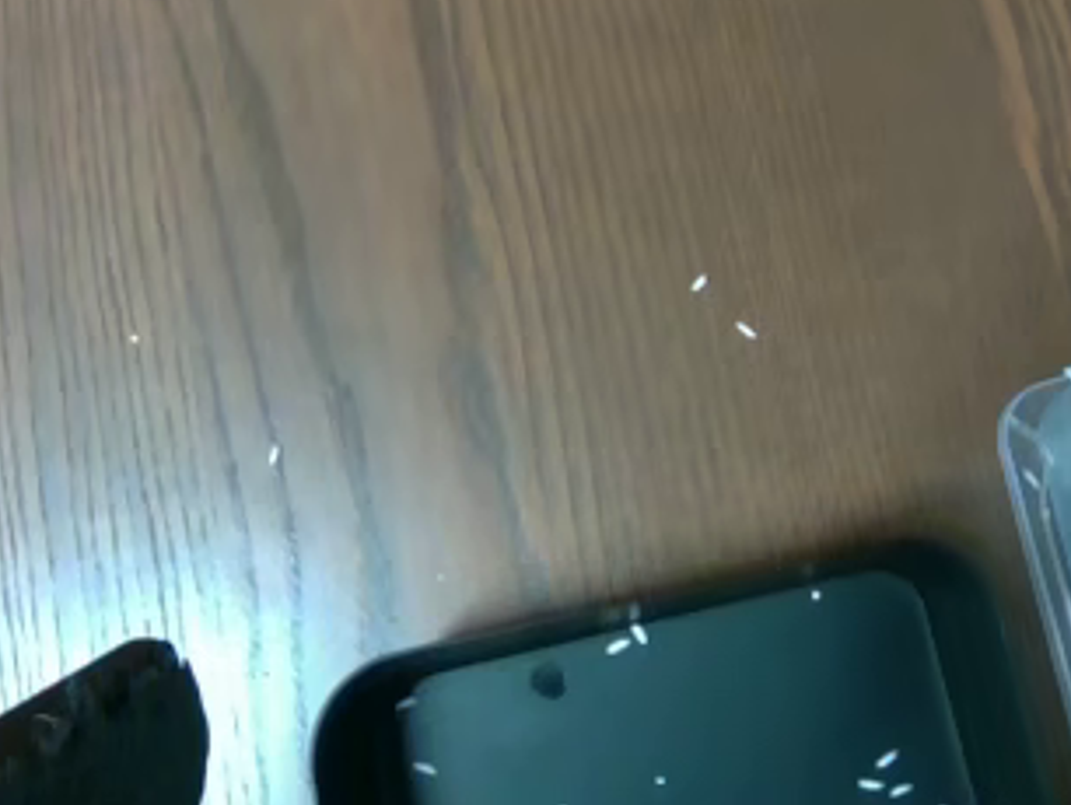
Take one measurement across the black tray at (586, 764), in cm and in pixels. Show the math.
True size ≈ 20.8 cm
Edges: (316, 735), (1030, 735)
Apparent size = 1030 − 316 = 714 px
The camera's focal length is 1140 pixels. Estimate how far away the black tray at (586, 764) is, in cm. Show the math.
Distance from the camera = focal length × true size ÷ apparent size = 1140 × 20.8 ÷ 714 = 33.2 cm
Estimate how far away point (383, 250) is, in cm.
35.7
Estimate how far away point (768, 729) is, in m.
0.333
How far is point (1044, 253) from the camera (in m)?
0.372
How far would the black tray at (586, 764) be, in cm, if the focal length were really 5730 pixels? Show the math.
Distance from the camera = focal length × true size ÷ apparent size = 5730 × 20.8 ÷ 714 = 166.9 cm
